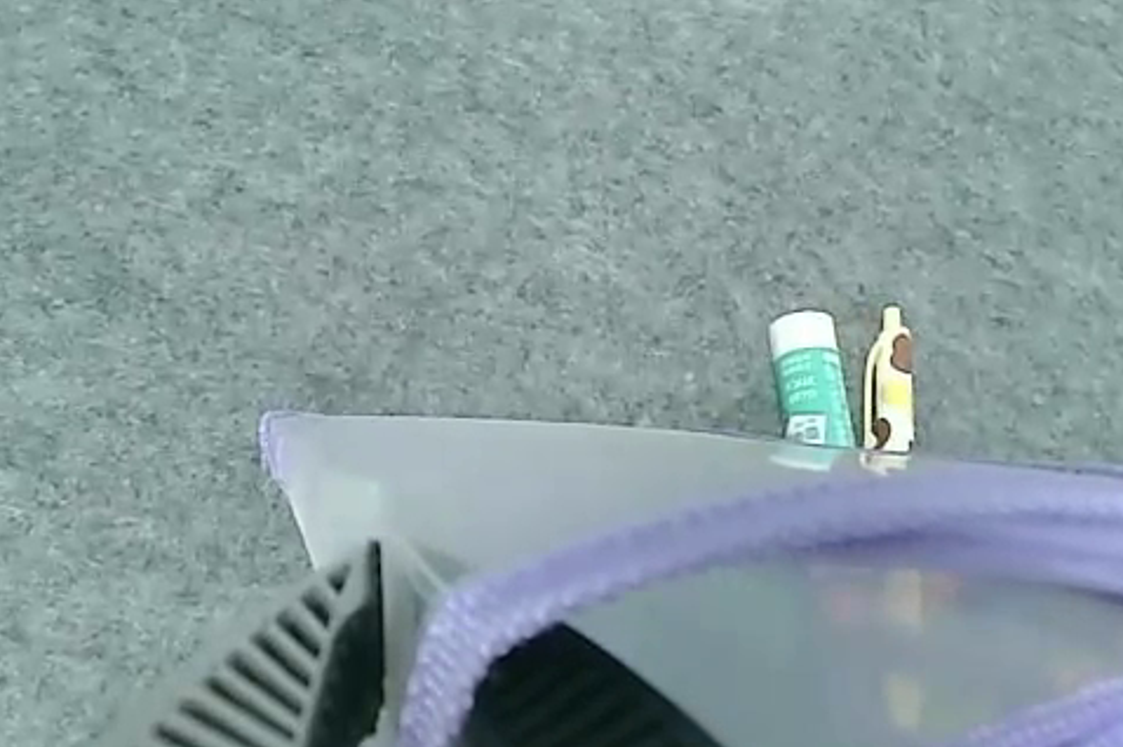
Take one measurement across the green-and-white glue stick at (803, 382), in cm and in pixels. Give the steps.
Real size ≈ 1.9 cm
Opposite edges: (776, 387), (841, 376)
Apparent size = √((841 - 776)² + (387 - 376)²) = 66 px
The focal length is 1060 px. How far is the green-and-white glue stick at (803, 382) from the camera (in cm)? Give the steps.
Depth = focal length · real size / apparent size = 1060 · 1.9 / 66 = 30.5 cm
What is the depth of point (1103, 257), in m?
0.39
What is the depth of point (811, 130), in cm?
38.7
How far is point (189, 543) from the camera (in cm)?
29.0
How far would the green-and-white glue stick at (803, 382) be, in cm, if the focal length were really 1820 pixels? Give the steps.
Depth = focal length · real size / apparent size = 1820 · 1.9 / 66 = 52.4 cm
